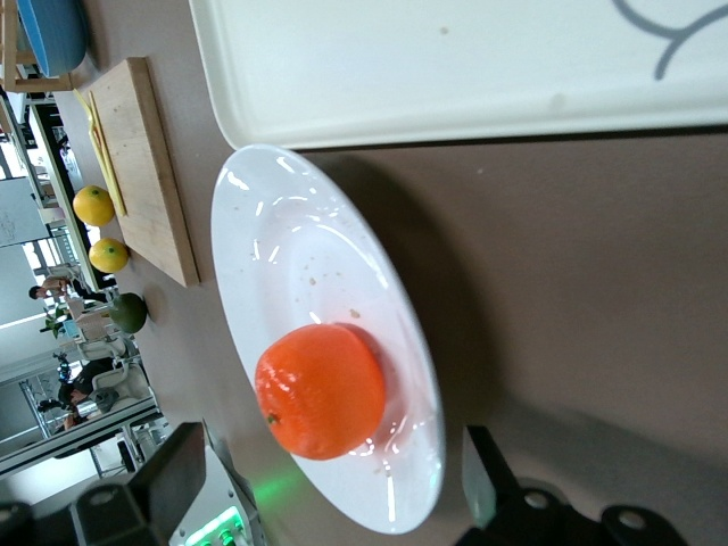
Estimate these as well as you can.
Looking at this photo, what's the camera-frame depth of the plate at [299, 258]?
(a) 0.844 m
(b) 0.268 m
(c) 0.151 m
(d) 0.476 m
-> b
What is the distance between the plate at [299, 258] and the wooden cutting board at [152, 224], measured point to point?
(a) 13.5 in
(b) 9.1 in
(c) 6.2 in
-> a
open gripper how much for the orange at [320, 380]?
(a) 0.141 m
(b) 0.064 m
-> b
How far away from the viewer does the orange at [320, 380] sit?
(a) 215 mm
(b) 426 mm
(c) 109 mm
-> a
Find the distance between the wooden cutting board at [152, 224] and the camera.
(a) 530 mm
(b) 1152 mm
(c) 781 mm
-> a
